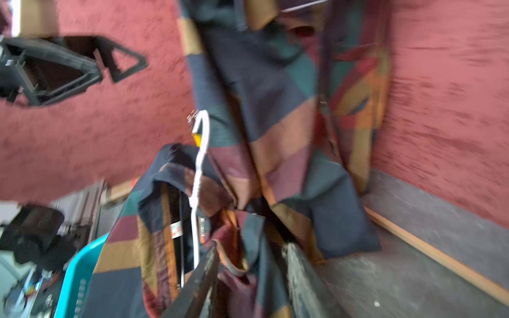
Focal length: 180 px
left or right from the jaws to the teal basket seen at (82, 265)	left
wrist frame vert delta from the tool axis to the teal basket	down by 20.7 cm
